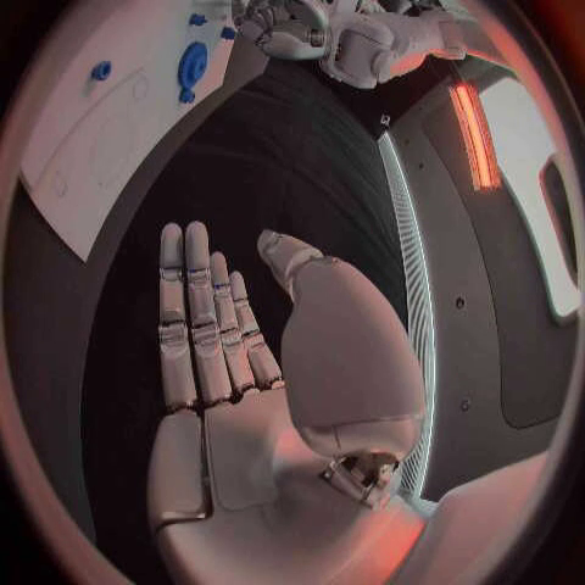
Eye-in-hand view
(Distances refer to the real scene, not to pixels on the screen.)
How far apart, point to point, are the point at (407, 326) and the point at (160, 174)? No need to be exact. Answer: Roughly 1.47 m
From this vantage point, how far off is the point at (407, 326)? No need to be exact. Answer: Roughly 1.05 m
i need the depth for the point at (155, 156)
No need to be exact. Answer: Roughly 0.18 m
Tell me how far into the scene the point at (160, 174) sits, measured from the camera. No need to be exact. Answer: Roughly 0.22 m
